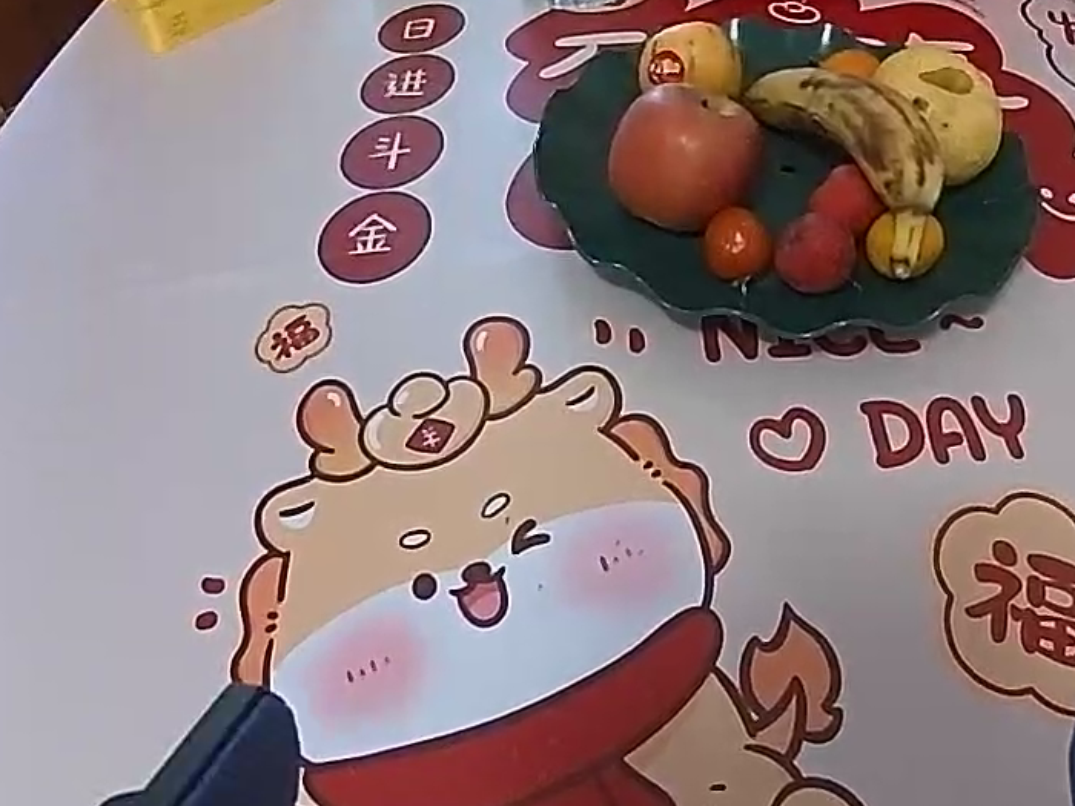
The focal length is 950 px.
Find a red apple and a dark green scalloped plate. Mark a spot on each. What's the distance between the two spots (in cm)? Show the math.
Red apple: pixel (682, 149), depth ≈ 38.2 cm
Dark green scalloped plate: pixel (989, 218), depth ≈ 42.1 cm
Gap in the image plane ≈ 14.7 cm
Depth gap = 42.1 − 38.2 = 3.9 cm
Distance = √(gap in the image plane² + depth gap²) = √(14.7² + 3.9²) = 15.2 cm
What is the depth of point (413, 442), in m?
0.356
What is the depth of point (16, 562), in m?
0.315
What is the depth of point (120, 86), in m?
0.520
